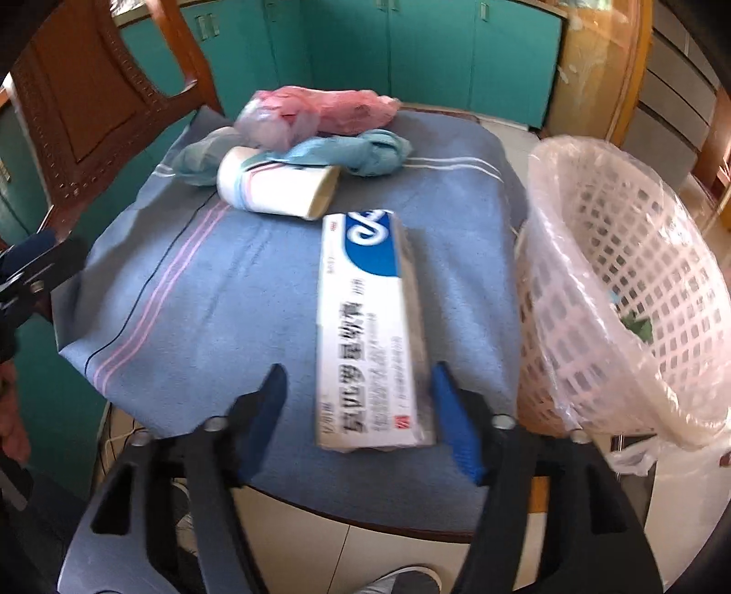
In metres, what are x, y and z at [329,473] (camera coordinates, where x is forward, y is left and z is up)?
(0.107, 0.014, -0.079)

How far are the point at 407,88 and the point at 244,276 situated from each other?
1471mm

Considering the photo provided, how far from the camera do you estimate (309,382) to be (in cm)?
13.3

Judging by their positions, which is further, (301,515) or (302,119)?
(301,515)

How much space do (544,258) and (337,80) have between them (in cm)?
155.4

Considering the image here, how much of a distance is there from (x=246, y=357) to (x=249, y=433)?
0.259 ft

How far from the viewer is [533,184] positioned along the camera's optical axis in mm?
137

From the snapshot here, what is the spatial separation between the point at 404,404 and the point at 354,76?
158.0 cm

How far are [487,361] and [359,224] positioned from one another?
0.103 metres

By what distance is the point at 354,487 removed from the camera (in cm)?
10.2

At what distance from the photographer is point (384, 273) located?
137 millimetres

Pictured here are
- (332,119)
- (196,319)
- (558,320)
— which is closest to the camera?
(558,320)

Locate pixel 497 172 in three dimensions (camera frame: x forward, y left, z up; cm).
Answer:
(21.2, -12.1, 11.0)

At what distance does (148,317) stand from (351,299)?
0.161 m

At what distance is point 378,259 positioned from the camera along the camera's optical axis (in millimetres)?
143

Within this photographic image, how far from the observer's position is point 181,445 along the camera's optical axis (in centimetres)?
6.3

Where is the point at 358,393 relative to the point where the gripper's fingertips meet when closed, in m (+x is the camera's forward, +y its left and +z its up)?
(-0.022, 0.002, -0.002)

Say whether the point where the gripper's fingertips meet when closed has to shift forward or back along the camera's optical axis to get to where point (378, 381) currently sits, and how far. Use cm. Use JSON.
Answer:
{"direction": "back", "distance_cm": 2.1}

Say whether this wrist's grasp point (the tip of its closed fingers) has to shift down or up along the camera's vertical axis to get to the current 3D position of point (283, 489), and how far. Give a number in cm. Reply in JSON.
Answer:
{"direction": "down", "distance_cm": 5.1}

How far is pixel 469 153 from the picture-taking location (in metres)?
0.227

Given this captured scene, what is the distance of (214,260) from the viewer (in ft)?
0.621

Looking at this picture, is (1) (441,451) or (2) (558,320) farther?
(2) (558,320)

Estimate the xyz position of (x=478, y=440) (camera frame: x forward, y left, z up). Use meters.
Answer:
(0.067, -0.033, -0.041)

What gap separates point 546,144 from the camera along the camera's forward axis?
0.557 ft

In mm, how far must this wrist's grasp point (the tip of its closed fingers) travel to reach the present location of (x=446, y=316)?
53

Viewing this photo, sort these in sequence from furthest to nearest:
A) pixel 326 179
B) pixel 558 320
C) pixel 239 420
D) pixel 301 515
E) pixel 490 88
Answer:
pixel 490 88
pixel 301 515
pixel 326 179
pixel 558 320
pixel 239 420

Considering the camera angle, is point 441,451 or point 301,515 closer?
point 441,451
